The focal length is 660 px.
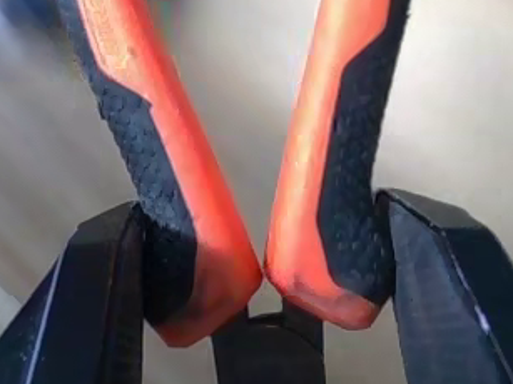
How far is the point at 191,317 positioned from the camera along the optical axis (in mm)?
90

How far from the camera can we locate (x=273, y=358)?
9.6 centimetres

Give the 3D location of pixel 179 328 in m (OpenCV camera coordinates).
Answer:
(-0.011, 0.019, 0.090)

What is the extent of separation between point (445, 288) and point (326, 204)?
18 mm

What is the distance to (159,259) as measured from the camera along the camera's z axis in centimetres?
8.9

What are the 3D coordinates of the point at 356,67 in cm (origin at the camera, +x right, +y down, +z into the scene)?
(1.3, -1.6, 8.7)

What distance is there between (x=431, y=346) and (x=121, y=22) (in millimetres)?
58

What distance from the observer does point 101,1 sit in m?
0.087

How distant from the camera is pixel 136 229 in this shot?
0.288ft

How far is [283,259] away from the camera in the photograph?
3.49 inches

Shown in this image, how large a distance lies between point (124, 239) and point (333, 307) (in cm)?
2.9

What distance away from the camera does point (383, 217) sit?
0.095 meters

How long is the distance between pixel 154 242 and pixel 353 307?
28 mm

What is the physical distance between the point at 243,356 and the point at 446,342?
3.0 centimetres

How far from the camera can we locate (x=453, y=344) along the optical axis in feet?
0.254

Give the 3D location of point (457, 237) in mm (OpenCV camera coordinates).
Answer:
(24, 5, 82)

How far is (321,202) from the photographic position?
8.7 centimetres
